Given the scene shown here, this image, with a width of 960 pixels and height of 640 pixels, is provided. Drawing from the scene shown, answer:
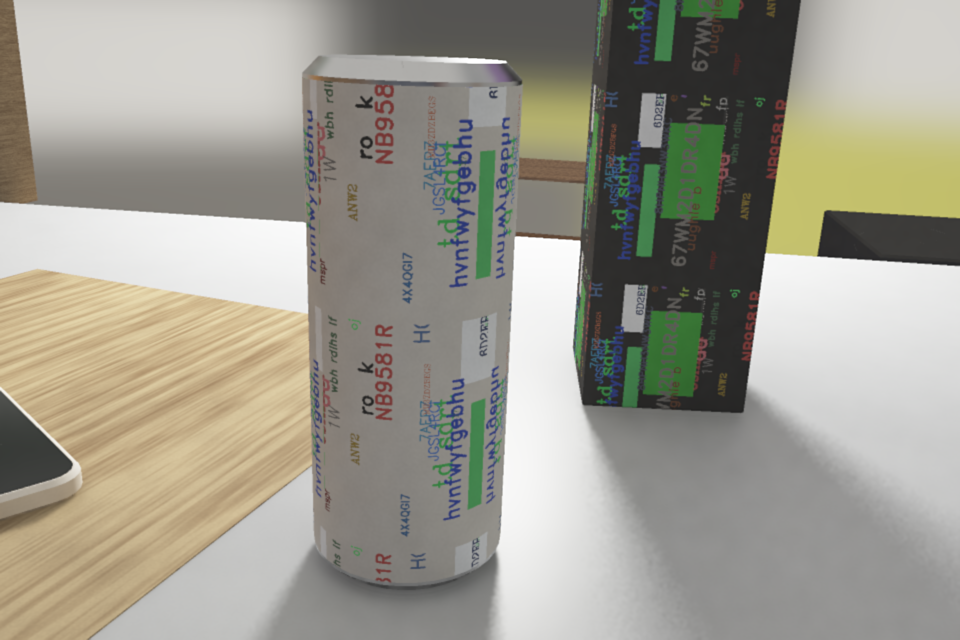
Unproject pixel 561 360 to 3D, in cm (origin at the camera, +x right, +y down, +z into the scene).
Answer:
(3.7, 1.9, 40.1)

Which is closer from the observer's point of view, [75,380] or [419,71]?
[419,71]

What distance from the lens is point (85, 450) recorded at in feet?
0.980

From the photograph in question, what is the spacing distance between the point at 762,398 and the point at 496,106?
219mm

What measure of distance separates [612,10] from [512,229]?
129 millimetres

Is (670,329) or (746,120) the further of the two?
(670,329)

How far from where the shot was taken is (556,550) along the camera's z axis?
25.2cm

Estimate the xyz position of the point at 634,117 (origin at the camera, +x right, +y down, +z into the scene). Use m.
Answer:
(0.056, -0.073, 0.316)

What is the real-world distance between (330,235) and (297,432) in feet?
0.436

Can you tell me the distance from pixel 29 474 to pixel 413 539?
0.127 meters

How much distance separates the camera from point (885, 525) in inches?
10.68

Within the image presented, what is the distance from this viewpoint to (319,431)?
8.87 inches

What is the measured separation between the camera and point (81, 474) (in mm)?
274

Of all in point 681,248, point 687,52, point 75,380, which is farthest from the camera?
point 75,380

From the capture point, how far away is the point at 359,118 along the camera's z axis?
0.191 m

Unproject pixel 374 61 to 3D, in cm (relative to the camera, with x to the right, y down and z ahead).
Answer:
(-2.3, -5.6, 19.1)

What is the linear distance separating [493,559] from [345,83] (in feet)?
0.444

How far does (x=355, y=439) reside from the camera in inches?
8.50

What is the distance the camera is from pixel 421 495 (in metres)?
0.218

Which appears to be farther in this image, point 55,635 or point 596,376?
point 596,376

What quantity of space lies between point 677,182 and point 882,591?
15.5cm

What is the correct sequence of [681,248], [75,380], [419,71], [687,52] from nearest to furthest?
[419,71] → [687,52] → [681,248] → [75,380]

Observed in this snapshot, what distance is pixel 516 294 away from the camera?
50.1 cm
